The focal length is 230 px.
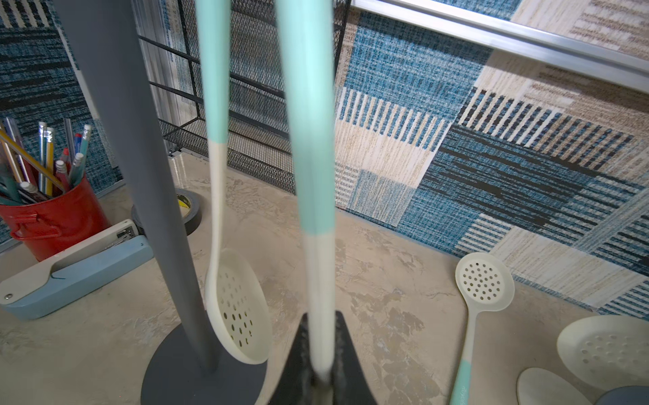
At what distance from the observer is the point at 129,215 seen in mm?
432

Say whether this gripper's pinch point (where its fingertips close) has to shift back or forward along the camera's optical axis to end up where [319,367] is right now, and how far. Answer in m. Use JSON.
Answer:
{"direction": "back", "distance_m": 0.026}

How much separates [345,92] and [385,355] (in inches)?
17.11

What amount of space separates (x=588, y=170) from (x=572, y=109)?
0.373ft

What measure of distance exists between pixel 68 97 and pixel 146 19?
0.208m

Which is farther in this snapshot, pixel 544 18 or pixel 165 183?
pixel 544 18

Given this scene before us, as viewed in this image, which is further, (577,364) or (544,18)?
(544,18)

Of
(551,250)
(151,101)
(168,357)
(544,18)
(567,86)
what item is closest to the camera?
(151,101)

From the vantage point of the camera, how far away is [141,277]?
13.88 inches

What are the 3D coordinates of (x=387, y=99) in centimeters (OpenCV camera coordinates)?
(12.7, -18.1, 43.5)

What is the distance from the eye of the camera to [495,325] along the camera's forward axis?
1.385 feet

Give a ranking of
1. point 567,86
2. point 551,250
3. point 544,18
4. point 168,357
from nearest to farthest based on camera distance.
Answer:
point 168,357 → point 544,18 → point 567,86 → point 551,250

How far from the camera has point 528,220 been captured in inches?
18.39

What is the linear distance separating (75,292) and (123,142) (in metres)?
0.355

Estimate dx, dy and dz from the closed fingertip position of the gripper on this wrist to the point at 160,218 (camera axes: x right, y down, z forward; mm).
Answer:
(-86, -42, 27)

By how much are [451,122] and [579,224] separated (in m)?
0.315

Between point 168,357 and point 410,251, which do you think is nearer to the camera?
point 168,357

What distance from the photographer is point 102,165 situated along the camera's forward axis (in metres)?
0.499

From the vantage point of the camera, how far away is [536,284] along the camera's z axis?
1.746 ft

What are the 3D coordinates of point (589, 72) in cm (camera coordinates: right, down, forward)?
(36.2, -16.1, 30.6)

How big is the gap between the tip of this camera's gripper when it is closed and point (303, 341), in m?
0.019

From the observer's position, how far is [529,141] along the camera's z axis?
15.64 inches

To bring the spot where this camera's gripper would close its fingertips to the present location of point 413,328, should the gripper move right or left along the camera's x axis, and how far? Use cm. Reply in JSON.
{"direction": "right", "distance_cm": 15.6}

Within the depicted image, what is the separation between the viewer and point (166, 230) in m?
0.128

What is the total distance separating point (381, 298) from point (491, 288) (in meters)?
0.235

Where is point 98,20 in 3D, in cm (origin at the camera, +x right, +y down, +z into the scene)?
(-6.9, -5.2, 7.0)

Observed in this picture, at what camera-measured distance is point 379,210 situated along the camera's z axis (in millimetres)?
566
